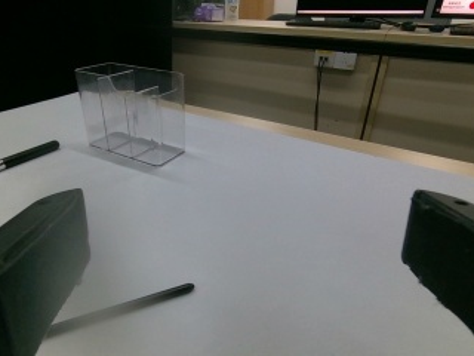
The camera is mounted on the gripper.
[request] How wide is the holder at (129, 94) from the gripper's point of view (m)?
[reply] Around 0.133 m.
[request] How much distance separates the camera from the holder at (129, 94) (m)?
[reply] Around 0.356 m.
